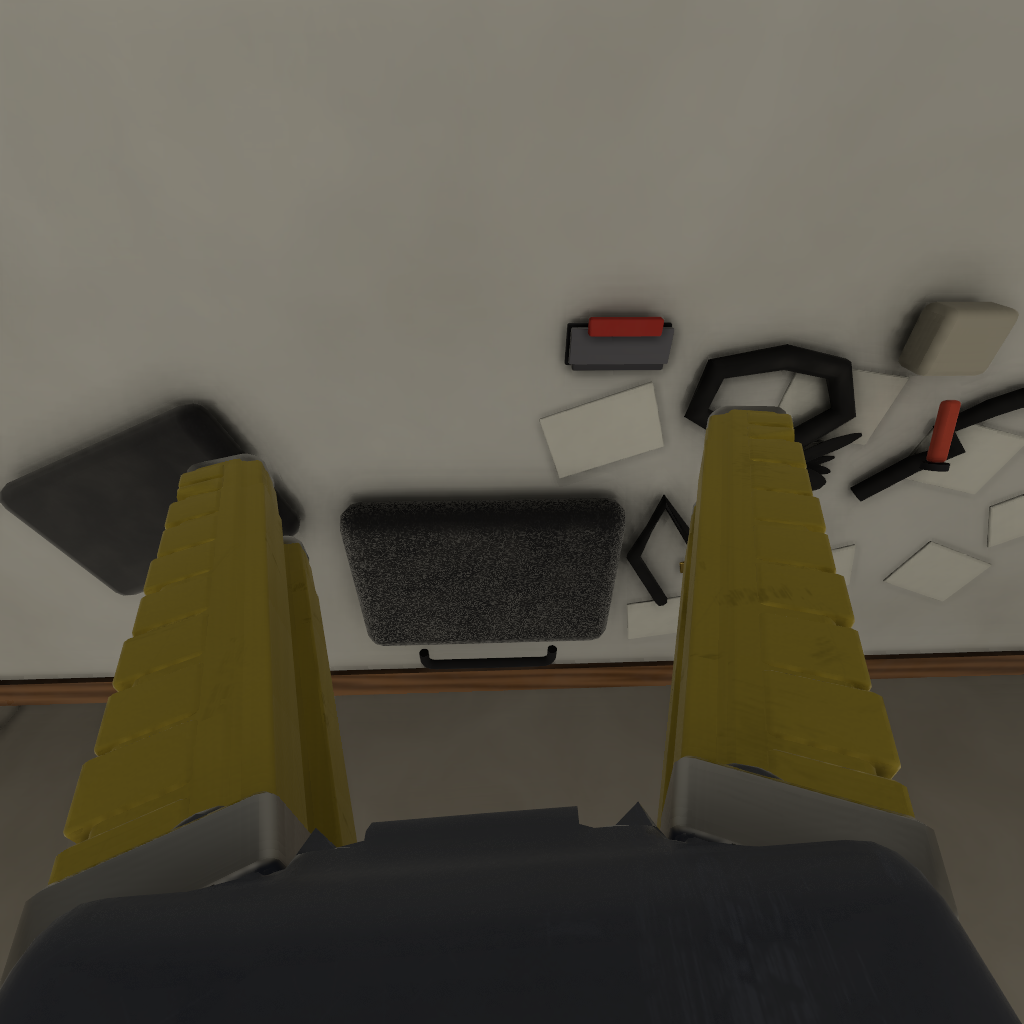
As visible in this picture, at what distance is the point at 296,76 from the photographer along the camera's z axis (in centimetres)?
30.9

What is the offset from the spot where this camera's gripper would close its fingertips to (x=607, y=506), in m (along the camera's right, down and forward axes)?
(0.104, 0.000, 0.345)

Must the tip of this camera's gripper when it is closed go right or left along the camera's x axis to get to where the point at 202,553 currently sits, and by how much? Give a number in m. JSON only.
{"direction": "left", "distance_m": 0.056}

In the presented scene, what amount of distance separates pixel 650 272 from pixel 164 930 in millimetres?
437

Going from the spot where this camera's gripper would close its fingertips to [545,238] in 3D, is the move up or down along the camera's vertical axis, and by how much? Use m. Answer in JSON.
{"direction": "up", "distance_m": 0.204}

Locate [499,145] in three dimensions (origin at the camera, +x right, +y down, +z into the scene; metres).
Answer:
(-0.009, -0.255, 0.334)

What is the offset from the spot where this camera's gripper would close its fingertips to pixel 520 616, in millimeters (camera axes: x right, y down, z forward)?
(16, 129, 416)

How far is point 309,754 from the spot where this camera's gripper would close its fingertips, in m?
0.082

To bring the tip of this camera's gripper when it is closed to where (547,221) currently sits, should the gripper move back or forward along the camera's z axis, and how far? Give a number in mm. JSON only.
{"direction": "forward", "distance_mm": 216}

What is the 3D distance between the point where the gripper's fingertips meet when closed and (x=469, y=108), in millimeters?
317

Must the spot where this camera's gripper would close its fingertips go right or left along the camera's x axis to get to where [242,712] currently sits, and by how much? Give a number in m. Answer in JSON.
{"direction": "left", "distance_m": 0.033}

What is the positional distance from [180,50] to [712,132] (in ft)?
1.144

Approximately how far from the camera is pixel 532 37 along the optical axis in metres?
0.302

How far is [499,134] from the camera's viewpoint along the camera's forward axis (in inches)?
13.00

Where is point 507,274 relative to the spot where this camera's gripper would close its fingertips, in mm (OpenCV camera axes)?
(3, -184, 237)

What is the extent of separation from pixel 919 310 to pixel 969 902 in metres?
1.955

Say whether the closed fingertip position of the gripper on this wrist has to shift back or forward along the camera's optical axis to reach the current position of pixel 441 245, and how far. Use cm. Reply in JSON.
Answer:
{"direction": "forward", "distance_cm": 22.3}

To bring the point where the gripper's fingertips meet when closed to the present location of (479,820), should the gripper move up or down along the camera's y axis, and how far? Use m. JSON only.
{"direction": "down", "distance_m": 0.041}

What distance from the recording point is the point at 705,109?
12.85 inches

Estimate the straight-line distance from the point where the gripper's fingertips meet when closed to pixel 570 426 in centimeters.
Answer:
33.2
